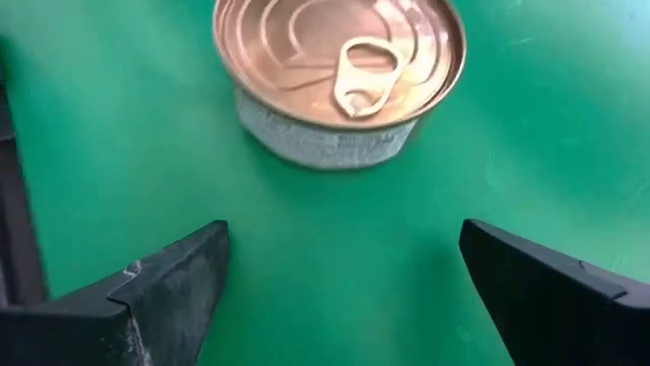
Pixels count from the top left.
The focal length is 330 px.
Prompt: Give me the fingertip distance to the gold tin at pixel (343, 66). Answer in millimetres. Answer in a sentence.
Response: The gold tin is located 54 millimeters from the end effector's fingertips.

